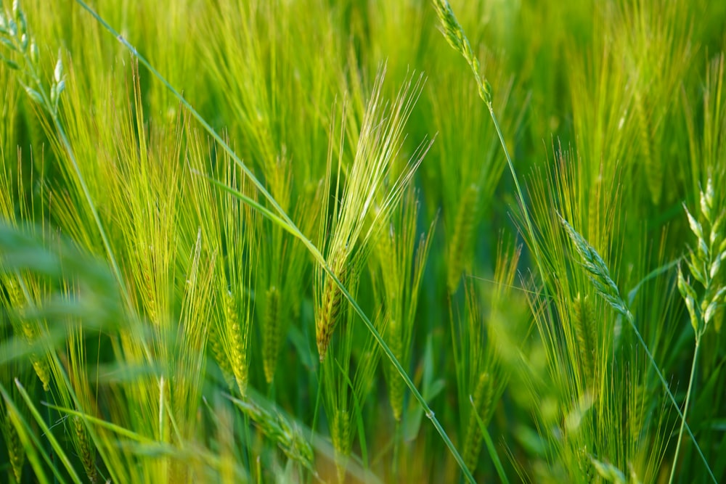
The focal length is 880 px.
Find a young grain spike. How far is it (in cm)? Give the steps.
Location: (329, 303)
Edges: (321, 360), (341, 248)
Size in the image = √((341 − 321)² + (360 − 248)²) = 114 px
Real size ≈ 6.5 cm
Distance = focal length × real size / size in the image = 880 × 6.5 / 114 = 50.2 cm
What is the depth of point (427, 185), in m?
0.731
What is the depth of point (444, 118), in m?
0.673
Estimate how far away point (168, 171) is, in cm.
50.2
